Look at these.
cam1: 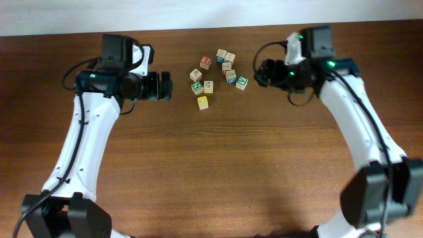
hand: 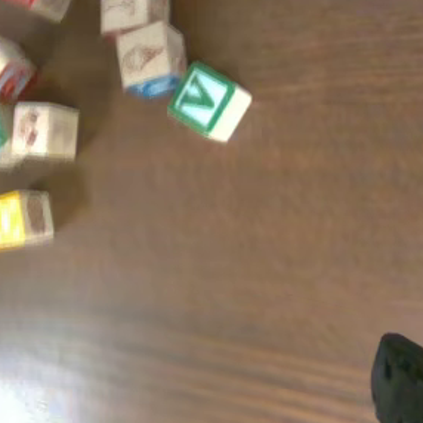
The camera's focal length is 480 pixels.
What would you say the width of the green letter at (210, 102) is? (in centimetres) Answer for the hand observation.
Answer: Something like 3.9 cm.
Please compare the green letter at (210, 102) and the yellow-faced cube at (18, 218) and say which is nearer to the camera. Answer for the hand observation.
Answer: That's the green letter.
